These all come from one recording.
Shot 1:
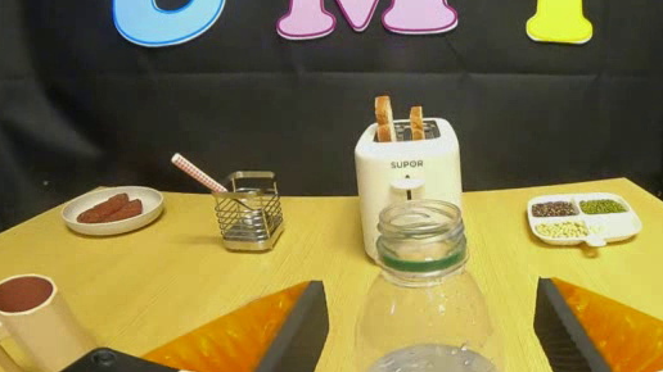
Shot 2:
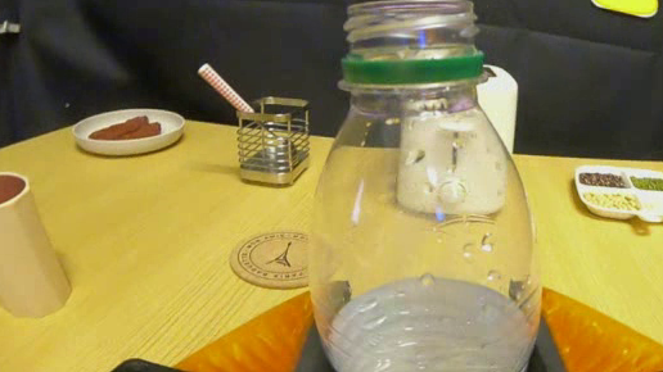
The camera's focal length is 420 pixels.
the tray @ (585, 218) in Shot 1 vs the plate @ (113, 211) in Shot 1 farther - The plate
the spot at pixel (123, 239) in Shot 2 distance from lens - 37 cm
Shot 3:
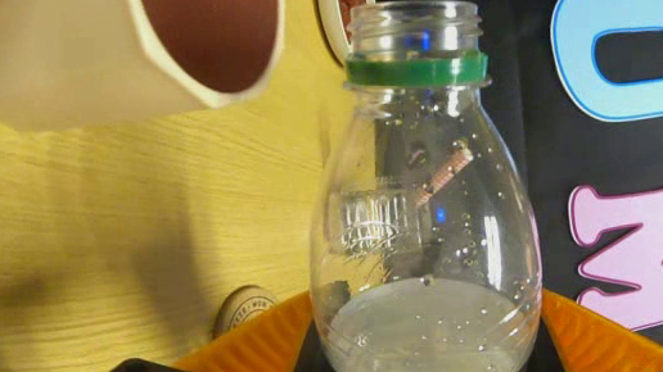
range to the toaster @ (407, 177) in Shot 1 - 44 cm
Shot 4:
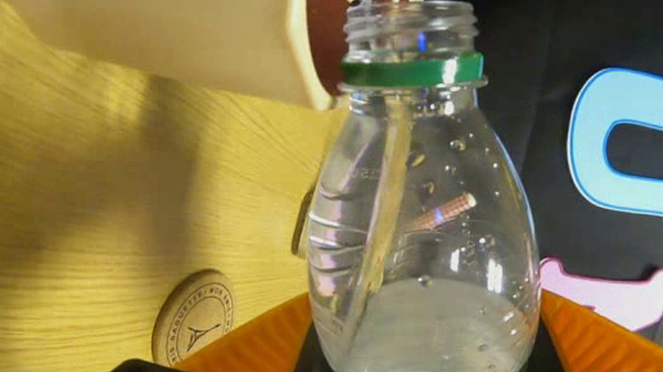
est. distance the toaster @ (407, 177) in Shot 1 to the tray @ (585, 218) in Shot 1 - 25 cm
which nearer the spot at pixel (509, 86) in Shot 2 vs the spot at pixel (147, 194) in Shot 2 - The spot at pixel (509, 86) in Shot 2
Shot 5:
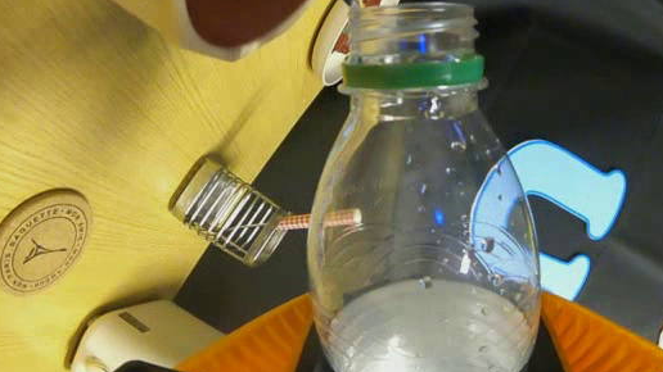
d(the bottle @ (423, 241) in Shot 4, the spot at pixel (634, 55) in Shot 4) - 80 cm
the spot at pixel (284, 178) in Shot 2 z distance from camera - 50 cm
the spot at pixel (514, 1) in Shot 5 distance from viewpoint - 80 cm
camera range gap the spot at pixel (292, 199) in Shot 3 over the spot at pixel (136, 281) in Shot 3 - 19 cm
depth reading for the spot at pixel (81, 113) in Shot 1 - 89 cm
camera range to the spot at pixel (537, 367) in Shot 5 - 9 cm
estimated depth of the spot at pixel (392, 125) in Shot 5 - 9 cm
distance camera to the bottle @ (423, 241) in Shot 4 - 9 cm
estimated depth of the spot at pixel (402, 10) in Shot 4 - 8 cm
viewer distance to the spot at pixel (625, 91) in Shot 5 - 76 cm
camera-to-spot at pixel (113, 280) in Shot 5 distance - 40 cm
